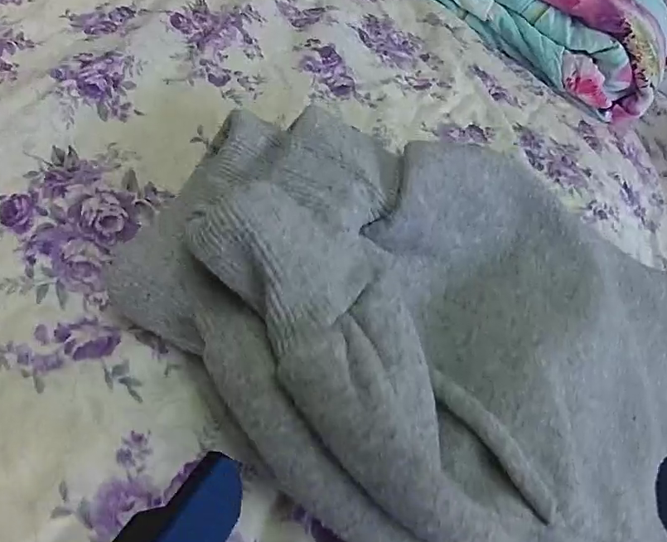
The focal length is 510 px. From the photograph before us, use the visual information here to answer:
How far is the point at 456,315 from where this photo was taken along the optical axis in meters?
0.171

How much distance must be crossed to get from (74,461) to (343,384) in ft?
0.271

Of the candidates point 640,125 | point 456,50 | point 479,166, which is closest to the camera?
point 479,166

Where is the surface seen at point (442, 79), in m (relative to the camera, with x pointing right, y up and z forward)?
(0.076, 0.143, 0.355)

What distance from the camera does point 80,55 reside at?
232 mm

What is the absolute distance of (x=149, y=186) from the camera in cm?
19.9

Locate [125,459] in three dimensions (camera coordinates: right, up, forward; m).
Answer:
(-0.063, -0.052, 0.133)

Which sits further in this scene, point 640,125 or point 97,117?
point 640,125

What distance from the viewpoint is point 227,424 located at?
0.153 metres

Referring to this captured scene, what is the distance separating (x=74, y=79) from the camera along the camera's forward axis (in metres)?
0.212

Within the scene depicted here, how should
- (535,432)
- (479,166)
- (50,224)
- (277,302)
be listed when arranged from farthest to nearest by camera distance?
(479,166)
(50,224)
(535,432)
(277,302)

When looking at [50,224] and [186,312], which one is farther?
[50,224]

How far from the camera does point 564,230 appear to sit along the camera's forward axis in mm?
195

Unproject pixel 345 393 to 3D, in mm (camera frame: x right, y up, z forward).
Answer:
(2, -29, 121)

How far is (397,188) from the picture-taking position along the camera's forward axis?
0.176 metres

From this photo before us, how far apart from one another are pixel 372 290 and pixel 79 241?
109 mm

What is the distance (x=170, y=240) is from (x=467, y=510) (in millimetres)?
119

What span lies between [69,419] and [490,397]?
13.2 cm

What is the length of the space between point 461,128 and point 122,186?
22.4cm

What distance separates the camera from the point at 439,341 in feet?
0.534

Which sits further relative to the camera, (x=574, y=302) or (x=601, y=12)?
(x=601, y=12)

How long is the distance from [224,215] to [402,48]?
0.294m

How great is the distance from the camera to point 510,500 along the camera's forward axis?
0.137 m
